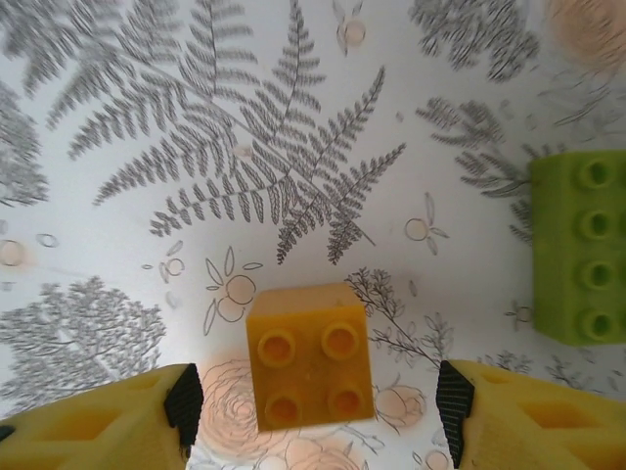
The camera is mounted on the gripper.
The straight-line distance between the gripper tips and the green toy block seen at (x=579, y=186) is 10.2 cm.
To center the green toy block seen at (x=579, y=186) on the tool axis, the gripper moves 8.4 cm to the right and 3.4 cm up.
